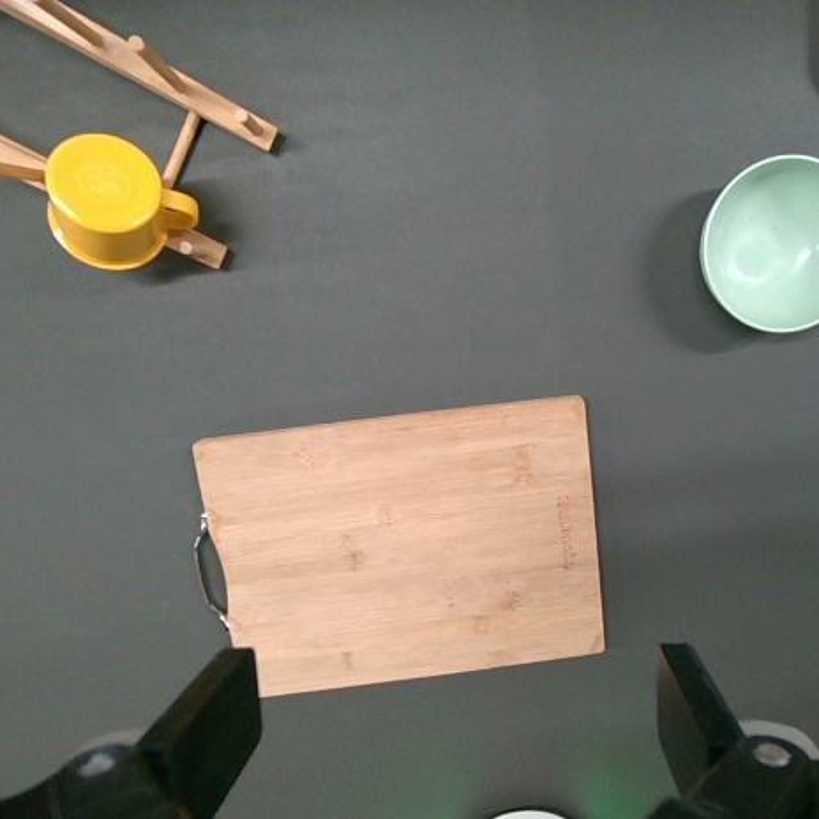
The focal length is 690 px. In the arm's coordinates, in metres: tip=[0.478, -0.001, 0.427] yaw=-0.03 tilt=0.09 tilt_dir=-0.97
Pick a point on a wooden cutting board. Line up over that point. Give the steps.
Wooden cutting board: at (405, 546)
Going straight down, the gripper lands at: (463, 424)
Error right in the image ≈ -0.055 m
Error up in the image ≈ -0.107 m
Image right, in the arm's axes = (cos(yaw), sin(yaw)) = (cos(-0.03), sin(-0.03)) = (1.000, -0.030)
Image up, in the arm's axes = (-sin(yaw), cos(yaw)) = (0.030, 1.000)
Move = error right × image right + error up × image up = -0.055 × (1.000, -0.030) + (-0.107) × (0.030, 1.000) = (-0.058, -0.105) m
Target = tip + move = (0.478, -0.001) + (-0.058, -0.105) = (0.420, -0.106) m
Length of the move = √((-0.058)² + (-0.105)²) = 0.120 m
Lined up before the move (within 0.02 m)? 0.120 ≥ 0.02, so no
